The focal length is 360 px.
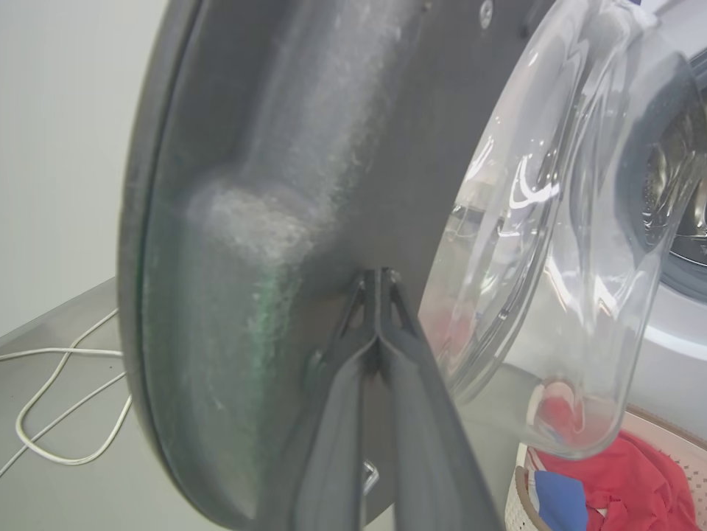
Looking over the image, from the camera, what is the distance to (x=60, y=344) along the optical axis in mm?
828

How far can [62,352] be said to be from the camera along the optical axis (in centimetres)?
80.3

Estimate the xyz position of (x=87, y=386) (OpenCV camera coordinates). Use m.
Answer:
(-0.509, 0.231, 0.742)

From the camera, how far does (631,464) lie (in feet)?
1.508

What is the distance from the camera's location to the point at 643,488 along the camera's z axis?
42.9 centimetres

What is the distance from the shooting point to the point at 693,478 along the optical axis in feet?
1.501

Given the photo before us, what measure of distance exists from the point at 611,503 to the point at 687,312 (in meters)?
0.277

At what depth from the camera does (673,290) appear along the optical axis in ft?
1.457

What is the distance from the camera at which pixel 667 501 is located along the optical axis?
0.424 metres

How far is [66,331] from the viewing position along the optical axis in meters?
0.854

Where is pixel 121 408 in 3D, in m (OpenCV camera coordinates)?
(-0.422, 0.260, 0.705)

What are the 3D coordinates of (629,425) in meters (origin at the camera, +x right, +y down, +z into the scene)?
(0.408, 0.239, 0.494)

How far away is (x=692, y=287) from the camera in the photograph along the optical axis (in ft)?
1.408

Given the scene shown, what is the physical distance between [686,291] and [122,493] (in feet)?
2.883
